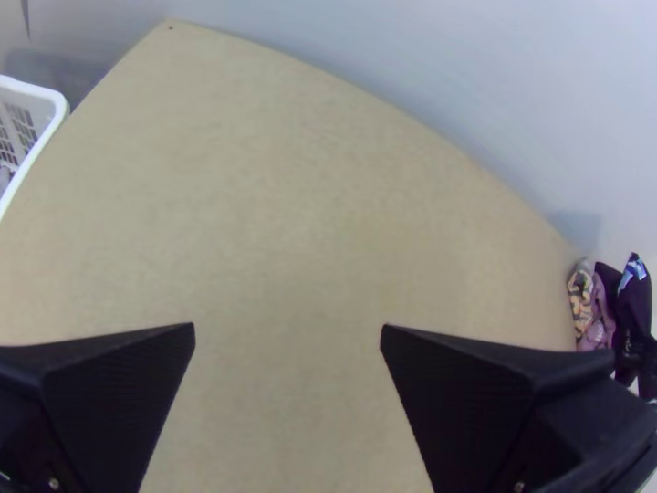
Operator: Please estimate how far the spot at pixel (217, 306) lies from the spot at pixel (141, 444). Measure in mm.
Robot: 220 millimeters
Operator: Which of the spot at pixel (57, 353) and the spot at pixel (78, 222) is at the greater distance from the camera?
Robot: The spot at pixel (78, 222)
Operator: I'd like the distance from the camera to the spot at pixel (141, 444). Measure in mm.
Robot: 60 millimeters
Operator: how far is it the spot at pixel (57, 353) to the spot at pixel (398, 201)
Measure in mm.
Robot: 403 millimeters
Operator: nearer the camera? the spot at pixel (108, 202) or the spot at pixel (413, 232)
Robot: The spot at pixel (108, 202)
